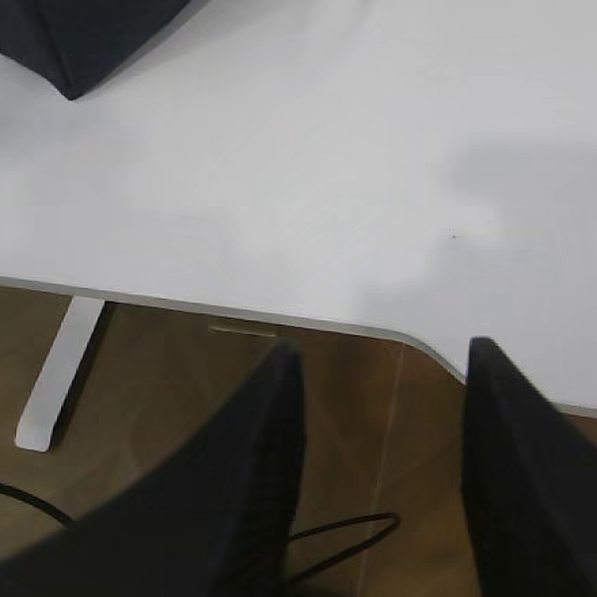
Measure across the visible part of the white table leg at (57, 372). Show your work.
Real size ≈ 6.2 cm
Opposite edges: (42, 366), (73, 378)
Size in pixels = sqrt((73 - 42)^2 + (378 - 366)^2) = 33 px
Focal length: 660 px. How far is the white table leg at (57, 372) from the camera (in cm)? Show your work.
Depth = focal length * real size / size in pixels = 660 * 6.2 / 33 = 124.0 cm
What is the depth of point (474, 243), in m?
0.369
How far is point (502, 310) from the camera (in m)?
0.349
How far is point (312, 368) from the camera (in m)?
1.178
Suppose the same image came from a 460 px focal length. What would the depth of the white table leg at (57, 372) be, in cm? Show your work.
Depth = focal length * real size / size in pixels = 460 * 6.2 / 33 = 86.4 cm
